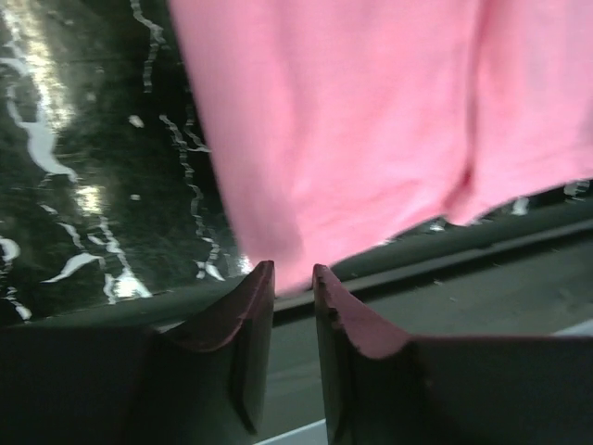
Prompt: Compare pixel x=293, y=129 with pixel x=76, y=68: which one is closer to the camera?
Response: pixel x=76, y=68

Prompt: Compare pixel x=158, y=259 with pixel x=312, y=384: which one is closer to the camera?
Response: pixel x=312, y=384

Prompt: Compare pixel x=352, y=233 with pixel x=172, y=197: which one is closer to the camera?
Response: pixel x=172, y=197

